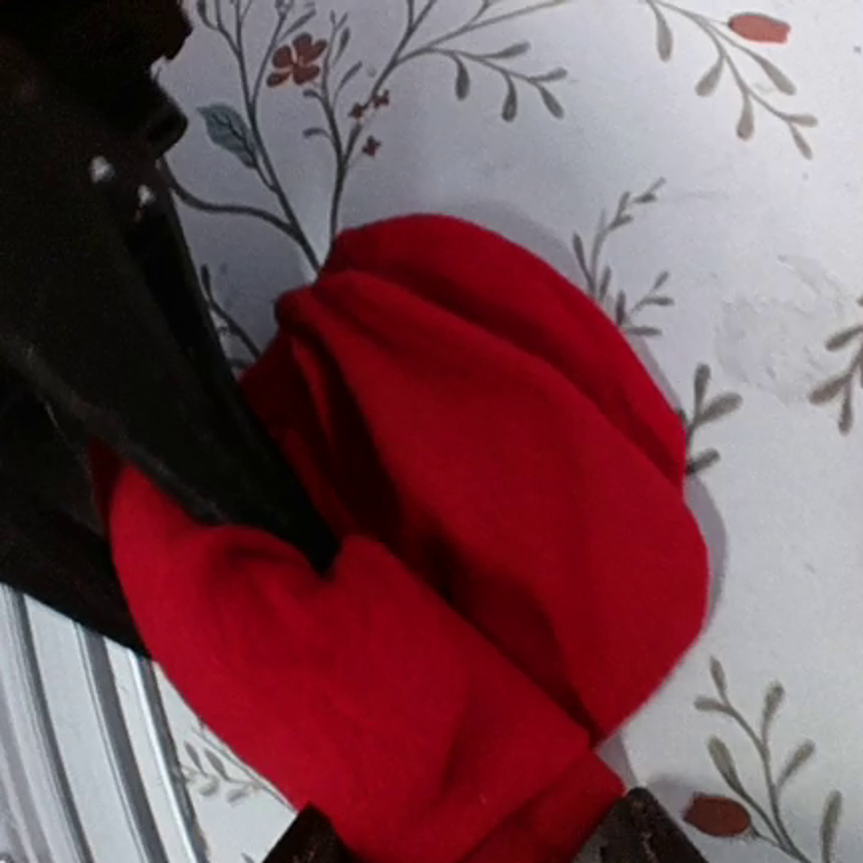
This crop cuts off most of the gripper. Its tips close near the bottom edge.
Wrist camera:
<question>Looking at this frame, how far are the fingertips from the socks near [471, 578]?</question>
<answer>approx 4 cm</answer>
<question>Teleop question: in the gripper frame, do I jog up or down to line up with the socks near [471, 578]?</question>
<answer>up</answer>
